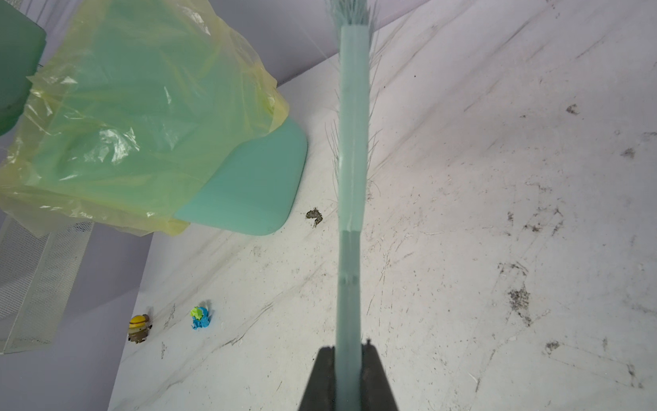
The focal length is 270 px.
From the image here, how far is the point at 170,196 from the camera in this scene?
11.17 inches

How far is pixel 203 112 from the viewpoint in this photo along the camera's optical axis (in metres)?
0.26

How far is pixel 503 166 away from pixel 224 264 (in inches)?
17.32

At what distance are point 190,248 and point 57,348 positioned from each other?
13.22 inches

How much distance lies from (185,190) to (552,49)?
0.40m

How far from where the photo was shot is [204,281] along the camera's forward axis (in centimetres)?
50.0

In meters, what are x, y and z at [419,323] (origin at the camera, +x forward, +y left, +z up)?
(0.259, -0.090, -0.109)

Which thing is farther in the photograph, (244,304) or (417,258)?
(244,304)

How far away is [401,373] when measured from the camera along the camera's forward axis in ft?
0.84

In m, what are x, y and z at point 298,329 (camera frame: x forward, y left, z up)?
(0.344, 0.037, -0.148)

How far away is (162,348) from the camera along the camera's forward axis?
0.52 meters

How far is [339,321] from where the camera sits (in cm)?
8.8

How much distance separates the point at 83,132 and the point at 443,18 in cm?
40.8

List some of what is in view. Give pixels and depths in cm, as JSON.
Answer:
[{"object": "brush", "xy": [352, 141], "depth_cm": 8.9}]

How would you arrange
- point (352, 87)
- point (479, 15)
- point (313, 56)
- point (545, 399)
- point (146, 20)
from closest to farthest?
1. point (352, 87)
2. point (545, 399)
3. point (146, 20)
4. point (479, 15)
5. point (313, 56)

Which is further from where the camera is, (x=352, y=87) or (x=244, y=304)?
(x=244, y=304)

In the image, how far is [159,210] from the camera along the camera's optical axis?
294 millimetres

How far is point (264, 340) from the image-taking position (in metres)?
0.37
